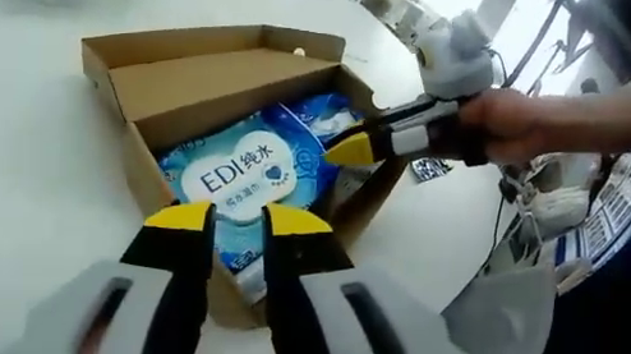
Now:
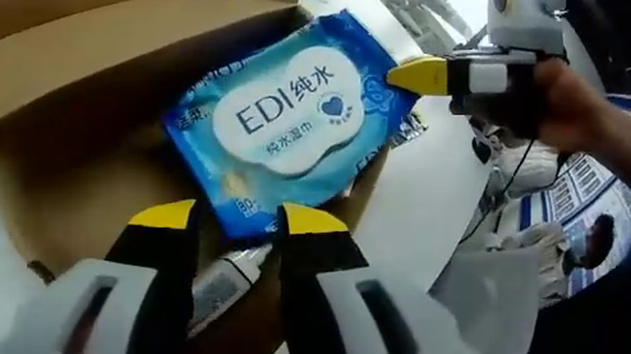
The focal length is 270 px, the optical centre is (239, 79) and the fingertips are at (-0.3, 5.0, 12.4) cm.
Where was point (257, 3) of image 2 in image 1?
[310, 62]
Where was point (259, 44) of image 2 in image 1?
[312, 94]
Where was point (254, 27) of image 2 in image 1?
[309, 81]
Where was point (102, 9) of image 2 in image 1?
[193, 58]
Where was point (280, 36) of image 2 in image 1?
[328, 89]
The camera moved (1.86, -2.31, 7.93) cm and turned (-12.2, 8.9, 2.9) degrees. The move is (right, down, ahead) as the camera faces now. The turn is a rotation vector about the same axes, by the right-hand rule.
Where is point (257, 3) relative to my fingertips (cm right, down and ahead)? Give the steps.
Same point in image 1: (310, 62)
Lens distortion: small
Without the rotation = (310, 62) rotated by (12.2, -8.9, -2.9) degrees = (266, 1)
Shift in x = 266 - 257 = 9 px, too small to triangulate
Depth by eye ≈ 26.7 cm
Right of the camera ≈ 1.8 cm
Down from the camera ≈ -7.8 cm
Offset = (right, down, depth) - fingertips = (1.8, -7.8, 26.7) - (-0.3, 5.0, 12.4) = (2.1, -12.8, 14.3) cm
Between the fingers? no
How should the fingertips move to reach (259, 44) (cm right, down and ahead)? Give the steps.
Same point in image 1: (312, 94)
Lens distortion: too large to triangulate
Depth by eye ≈ 25.8 cm
Right of the camera = (x - centre x) · depth / focal length = (259 - 239) · 25.8 / 270 = 1.9 cm
Down from the camera = (y - centre y) · depth / focal length = (44 - 79) · 25.8 / 270 = -3.3 cm
Offset = (right, down, depth) - fingertips = (1.9, -3.3, 25.8) - (-0.3, 5.0, 12.4) = (2.2, -8.3, 13.4) cm
Between the fingers? no
